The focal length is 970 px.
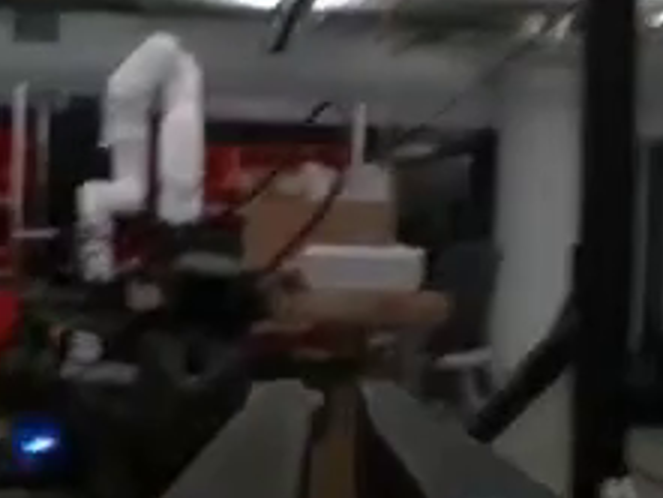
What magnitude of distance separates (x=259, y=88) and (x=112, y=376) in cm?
379.4

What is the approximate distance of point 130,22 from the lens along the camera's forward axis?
4.314 meters

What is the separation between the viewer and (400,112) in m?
4.427

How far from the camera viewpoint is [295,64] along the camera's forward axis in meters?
4.358

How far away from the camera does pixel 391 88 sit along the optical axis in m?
4.425

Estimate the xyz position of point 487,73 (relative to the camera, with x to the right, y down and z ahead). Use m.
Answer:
(0.695, -0.793, 4.492)

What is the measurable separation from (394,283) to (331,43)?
221.3cm

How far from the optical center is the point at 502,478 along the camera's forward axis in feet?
0.263

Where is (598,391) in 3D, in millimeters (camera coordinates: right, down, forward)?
(219, 119, 822)

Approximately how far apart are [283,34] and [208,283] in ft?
12.420

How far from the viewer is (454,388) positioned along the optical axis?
355.9 cm

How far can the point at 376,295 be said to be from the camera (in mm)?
2389

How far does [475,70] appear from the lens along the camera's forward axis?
14.719 feet

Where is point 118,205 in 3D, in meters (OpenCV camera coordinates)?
(-0.549, -0.110, 2.460)

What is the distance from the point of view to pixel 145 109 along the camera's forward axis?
2428mm
